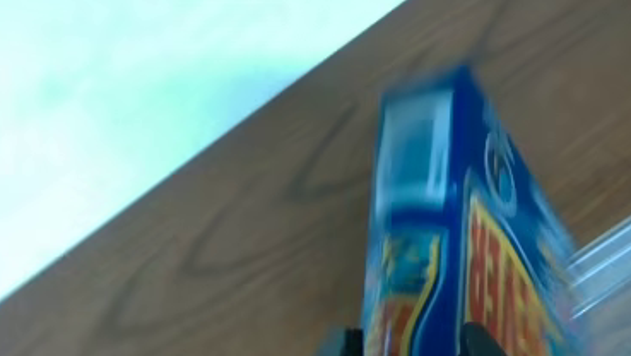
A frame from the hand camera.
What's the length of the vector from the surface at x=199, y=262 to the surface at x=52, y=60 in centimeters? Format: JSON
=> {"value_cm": 19.6}
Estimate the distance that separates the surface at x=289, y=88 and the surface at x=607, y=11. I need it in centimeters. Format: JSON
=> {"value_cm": 29.6}
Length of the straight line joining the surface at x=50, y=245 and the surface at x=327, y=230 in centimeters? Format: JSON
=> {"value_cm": 26.4}
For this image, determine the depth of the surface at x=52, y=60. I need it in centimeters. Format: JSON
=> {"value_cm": 41.7}
